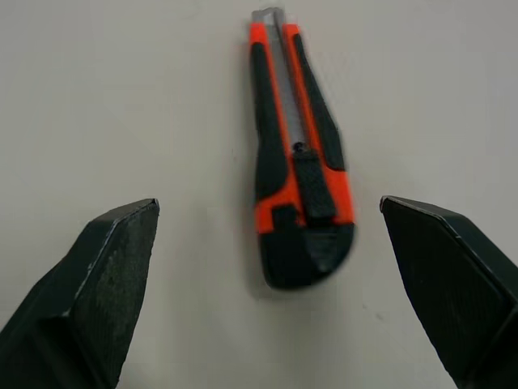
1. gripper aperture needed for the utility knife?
37 millimeters.
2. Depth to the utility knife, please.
126 millimeters.
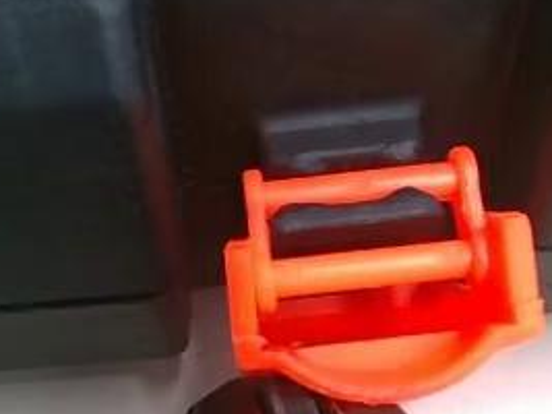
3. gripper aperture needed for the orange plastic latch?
26 millimeters.
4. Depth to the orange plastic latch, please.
74 millimeters.
